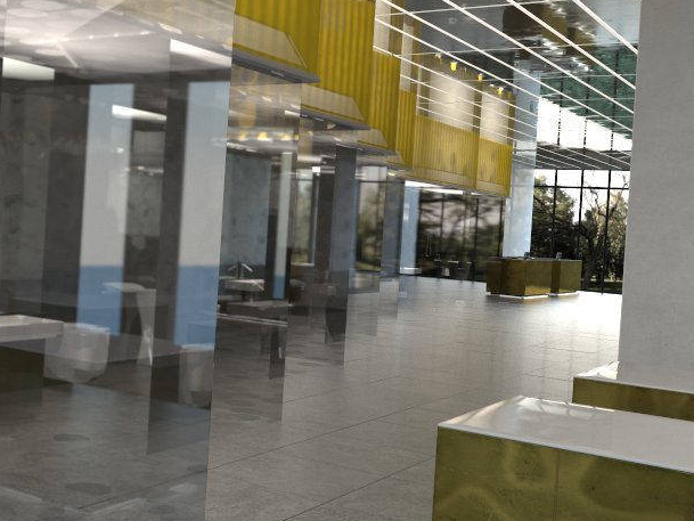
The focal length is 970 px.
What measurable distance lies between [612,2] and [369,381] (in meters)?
6.84

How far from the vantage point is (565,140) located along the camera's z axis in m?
37.2

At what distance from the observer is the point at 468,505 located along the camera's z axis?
5.63 m

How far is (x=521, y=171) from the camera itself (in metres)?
49.6

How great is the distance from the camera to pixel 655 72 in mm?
11148

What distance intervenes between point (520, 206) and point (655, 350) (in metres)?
39.2

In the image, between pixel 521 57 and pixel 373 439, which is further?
pixel 521 57

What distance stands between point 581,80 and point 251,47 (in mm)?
14970

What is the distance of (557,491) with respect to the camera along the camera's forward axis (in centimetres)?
544

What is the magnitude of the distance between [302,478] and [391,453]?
1.63 m

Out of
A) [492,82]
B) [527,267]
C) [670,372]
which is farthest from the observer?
[527,267]

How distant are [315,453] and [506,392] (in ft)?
19.1

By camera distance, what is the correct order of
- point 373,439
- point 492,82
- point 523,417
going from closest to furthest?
point 523,417, point 373,439, point 492,82

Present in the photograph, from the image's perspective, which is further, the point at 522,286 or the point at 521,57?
the point at 522,286

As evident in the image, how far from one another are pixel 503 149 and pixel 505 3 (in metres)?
23.5

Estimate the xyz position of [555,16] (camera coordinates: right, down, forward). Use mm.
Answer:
(3307, -3992, 16878)

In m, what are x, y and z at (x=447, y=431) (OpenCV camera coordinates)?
(0.52, 0.95, 5.68)

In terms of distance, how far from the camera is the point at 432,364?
17.5 metres

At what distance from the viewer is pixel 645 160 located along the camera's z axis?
11.2 metres

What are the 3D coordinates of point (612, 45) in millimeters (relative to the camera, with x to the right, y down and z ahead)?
(4730, -3966, 19204)

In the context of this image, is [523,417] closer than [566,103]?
Yes

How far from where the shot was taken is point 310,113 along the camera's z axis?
47.1 ft

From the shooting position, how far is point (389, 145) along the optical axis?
21.0 m
